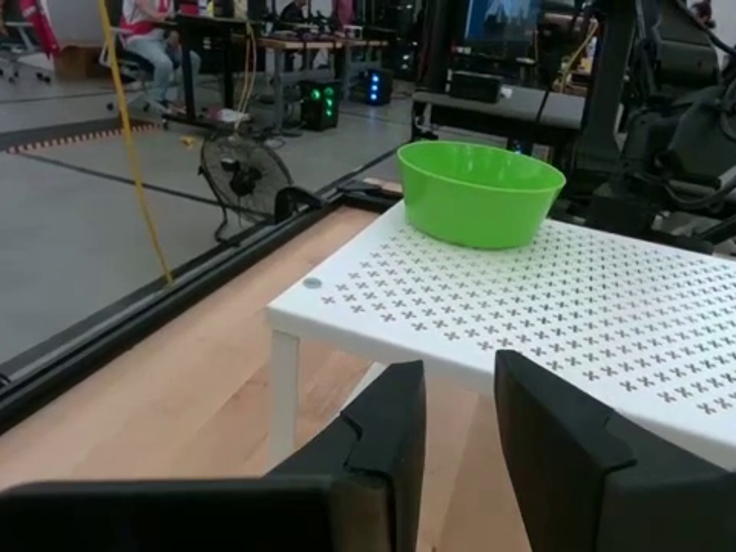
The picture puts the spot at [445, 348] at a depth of 0.209 metres.
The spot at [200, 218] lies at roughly 2.656 metres from the camera.
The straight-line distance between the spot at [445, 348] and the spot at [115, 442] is 0.280 metres.
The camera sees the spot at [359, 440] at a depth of 0.068 metres.
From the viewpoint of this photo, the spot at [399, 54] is 4.261 metres away.
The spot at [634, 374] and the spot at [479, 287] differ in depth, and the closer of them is the spot at [634, 374].
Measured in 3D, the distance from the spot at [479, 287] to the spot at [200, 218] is 2.582 metres.
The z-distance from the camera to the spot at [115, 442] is 0.367 metres.
